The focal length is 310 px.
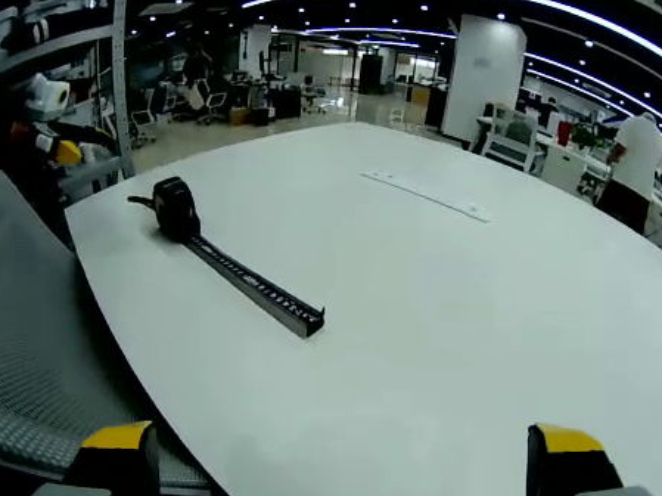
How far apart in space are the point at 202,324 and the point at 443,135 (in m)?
5.862

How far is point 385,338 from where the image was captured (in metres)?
0.303

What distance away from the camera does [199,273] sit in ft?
1.217

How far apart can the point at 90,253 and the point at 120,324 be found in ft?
0.674

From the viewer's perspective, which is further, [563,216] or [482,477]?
[563,216]

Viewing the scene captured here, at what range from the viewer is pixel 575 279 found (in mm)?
428

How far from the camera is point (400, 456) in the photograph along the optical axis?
0.197 m

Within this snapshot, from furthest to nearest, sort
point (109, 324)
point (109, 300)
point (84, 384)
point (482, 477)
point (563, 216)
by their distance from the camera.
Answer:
point (563, 216)
point (109, 300)
point (109, 324)
point (84, 384)
point (482, 477)

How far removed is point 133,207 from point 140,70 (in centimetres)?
626.7

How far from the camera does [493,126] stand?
8.310ft

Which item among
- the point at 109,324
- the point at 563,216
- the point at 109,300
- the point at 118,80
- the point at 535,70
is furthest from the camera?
the point at 535,70

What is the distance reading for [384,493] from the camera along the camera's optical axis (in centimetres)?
17.1

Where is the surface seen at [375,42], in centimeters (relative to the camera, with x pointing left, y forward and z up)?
(-95.6, 582.1, 460.5)

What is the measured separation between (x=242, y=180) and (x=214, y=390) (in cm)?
49.8

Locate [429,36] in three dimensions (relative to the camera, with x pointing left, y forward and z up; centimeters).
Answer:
(-204.0, 528.6, 454.7)

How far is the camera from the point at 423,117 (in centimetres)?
555.0

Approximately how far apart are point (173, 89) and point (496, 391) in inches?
248.69

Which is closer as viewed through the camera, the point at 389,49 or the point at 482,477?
the point at 482,477

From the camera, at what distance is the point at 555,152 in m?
2.415

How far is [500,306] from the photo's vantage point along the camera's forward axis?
35.6 cm

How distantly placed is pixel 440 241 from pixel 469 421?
1.018 feet

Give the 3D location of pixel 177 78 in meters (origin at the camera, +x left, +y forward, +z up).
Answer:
(3.067, 5.154, 3.527)

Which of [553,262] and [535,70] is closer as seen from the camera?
[553,262]
